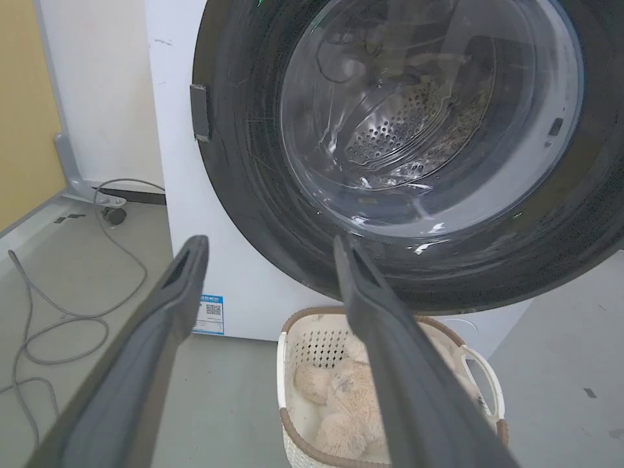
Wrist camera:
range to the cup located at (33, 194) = not visible
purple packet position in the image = not found
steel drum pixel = (397, 130)
